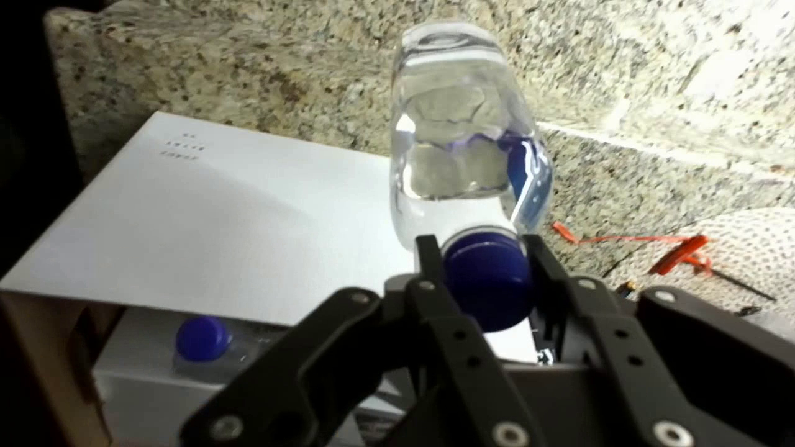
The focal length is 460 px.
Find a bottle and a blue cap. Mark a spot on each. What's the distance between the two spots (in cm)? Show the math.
Bottle: at (470, 172), depth ~ 17.6 cm
Blue cap: at (202, 336), depth ~ 30.3 cm
Offset across the image ~ 18.5 cm
Depth offset = 30.3 - 17.6 = 12.7 cm
Total distance = sqrt(offset across the image**2 + depth offset**2) = sqrt(18.5**2 + 12.7**2) = 22.4 cm
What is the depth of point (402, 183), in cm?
18.6
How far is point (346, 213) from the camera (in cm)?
43.1
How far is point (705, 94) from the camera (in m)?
0.605
